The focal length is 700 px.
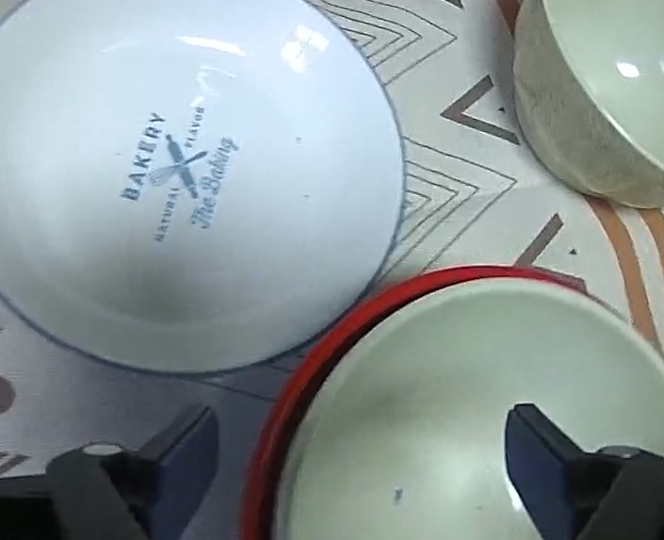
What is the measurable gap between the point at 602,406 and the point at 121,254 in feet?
0.59

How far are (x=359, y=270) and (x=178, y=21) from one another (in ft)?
0.43

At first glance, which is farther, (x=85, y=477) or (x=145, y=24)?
(x=145, y=24)

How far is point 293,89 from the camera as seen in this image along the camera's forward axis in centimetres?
29.3

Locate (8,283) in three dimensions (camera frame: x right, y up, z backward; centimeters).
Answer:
(-10.8, -0.5, -21.6)

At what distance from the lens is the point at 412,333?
199 mm

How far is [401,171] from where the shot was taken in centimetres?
27.2

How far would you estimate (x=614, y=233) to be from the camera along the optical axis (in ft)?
1.11

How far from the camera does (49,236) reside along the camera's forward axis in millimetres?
250

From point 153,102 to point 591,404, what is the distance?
0.672 ft

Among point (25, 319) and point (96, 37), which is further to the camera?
point (96, 37)

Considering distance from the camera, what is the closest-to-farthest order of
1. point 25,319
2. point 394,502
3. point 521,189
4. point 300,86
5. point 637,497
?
point 637,497, point 25,319, point 394,502, point 300,86, point 521,189

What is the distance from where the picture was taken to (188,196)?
0.891ft

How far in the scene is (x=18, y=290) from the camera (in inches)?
8.62

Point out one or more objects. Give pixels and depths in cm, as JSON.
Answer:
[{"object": "pale green bowl", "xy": [465, 452], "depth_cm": 25.1}, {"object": "red bowl", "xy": [319, 376], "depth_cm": 19.0}]

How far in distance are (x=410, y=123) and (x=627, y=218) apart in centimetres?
12.9

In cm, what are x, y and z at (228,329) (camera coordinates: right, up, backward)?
(-3.8, -2.2, -25.7)

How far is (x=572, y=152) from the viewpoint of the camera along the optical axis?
301 millimetres
